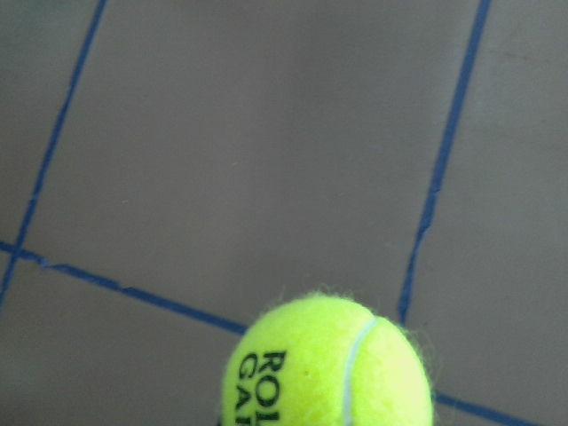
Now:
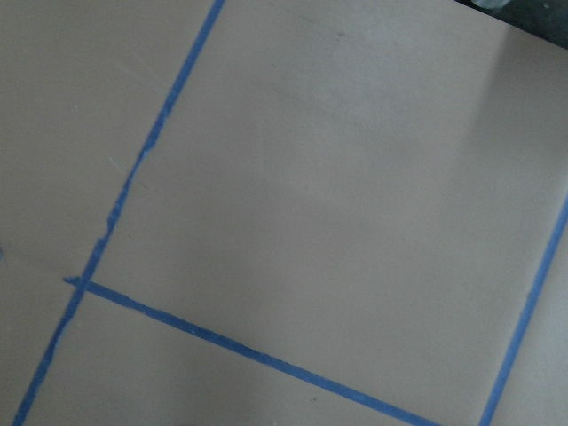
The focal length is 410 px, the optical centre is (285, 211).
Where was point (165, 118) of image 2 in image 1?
[437, 195]
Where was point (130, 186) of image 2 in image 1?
[413, 270]
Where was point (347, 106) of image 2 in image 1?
out of view
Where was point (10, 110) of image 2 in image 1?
[278, 206]
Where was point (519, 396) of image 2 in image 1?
out of view
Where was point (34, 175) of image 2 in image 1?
[311, 268]
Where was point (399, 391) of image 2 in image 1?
out of view
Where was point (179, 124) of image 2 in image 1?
[454, 199]
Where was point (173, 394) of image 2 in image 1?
out of view
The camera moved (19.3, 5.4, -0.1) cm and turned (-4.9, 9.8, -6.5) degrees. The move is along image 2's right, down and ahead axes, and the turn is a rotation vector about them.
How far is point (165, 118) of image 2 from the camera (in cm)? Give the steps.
In image 1: (437, 195)
Lens distortion: small
Corrected for the turn = (437, 195) rotated by (4.9, -9.8, 6.5) degrees = (365, 174)
Disparity in x = 365 - 165 = 200 px
Pixels from centre = 365 - 285 = 80 px
Depth = (focal length * move right - pixels from centre * move ahead) / disparity = (410 * 19.3 - 80 * (-0.1)) / 200 = (7913 - (-8)) / 200 = 7921 / 200 = 39.6 cm
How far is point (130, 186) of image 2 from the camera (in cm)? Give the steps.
In image 1: (413, 270)
Lens distortion: small
Corrected for the turn = (413, 270) rotated by (4.9, -9.8, 6.5) degrees = (333, 243)
Disparity in x = 333 - 130 = 203 px
Pixels from centre = 333 - 285 = 48 px
Depth = (focal length * move right - pixels from centre * move ahead) / disparity = (410 * 19.3 - 48 * (-0.1)) / 203 = (7913 - (-4.8)) / 203 = 7917.8 / 203 = 39.0 cm
